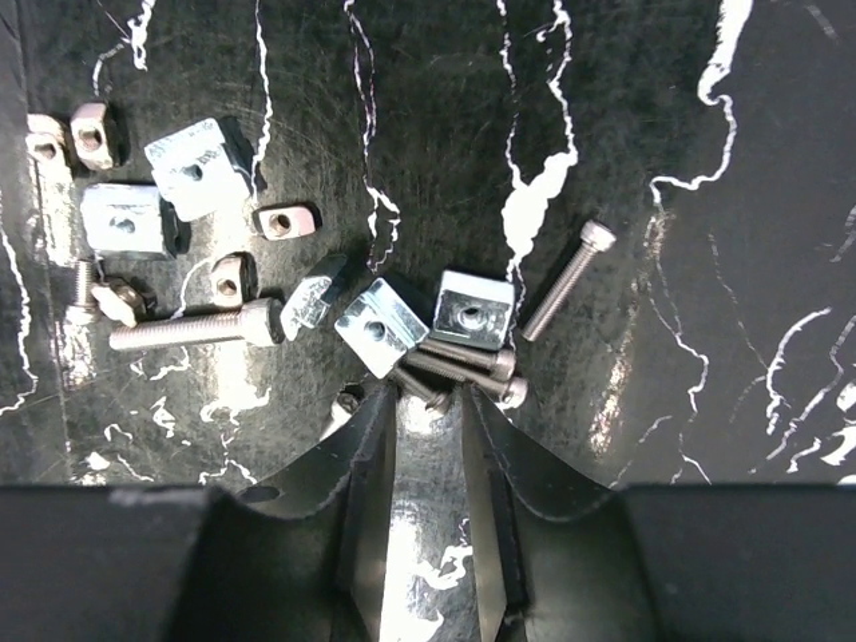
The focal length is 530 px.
What's the depth to the square nut at (474, 310)? A rough figure will do. Reply in plain English. -> 14 cm.
The gripper needs to line up with the short screw at (598, 240); what side-to-side move does that take? A rough figure will do. Reply in plain English. -> 4 cm right, more or less.
how much further does the gripper need to advance to be level with the short screw at (598, 240)
A rough figure will do. Reply in plain English. -> 2 cm or so.
Should the TCP slide left or right to align with the long screw at (512, 391)? Reply in plain English. -> The answer is right.
Looking at the gripper, is the square nut at (474, 310) off to its left or its right? Reply in plain English. -> Right.
